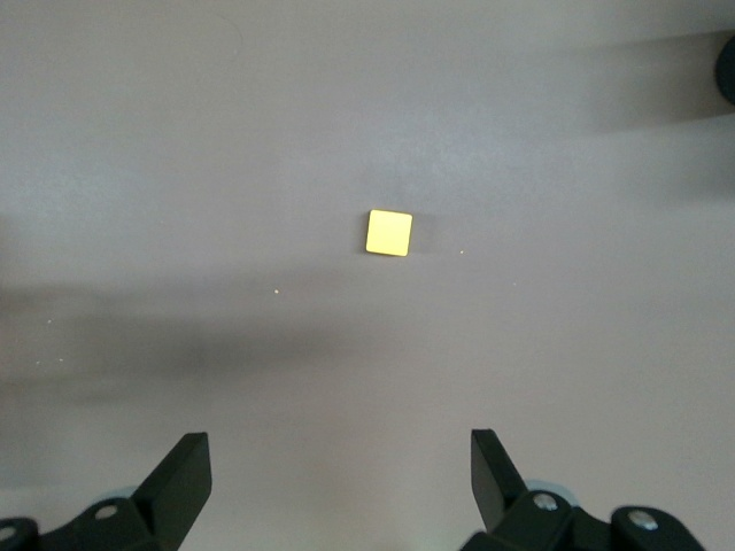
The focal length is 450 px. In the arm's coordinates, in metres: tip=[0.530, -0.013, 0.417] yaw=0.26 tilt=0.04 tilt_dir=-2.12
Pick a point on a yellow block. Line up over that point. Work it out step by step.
Yellow block: pixel (388, 229)
Spot straight below the gripper: (369, 277)
Error right in the picture ≈ 0.025 m
Error up in the picture ≈ 0.062 m
Picture right, in the arm's axes = (cos(yaw), sin(yaw)) = (cos(0.26), sin(0.26)) = (0.966, 0.257)
Picture up, in the arm's axes = (-sin(yaw), cos(yaw)) = (-0.257, 0.966)
Move = error right × picture right + error up × picture up = 0.025 × (0.966, 0.257) + 0.062 × (-0.257, 0.966) = (0.008, 0.066) m
Goal = tip + move = (0.530, -0.013) + (0.008, 0.066) = (0.538, 0.053) m
Distance to move = √(0.008² + 0.066²) = 0.066 m
Lined up already (within 0.02 m)? 0.066 ≥ 0.02, so no
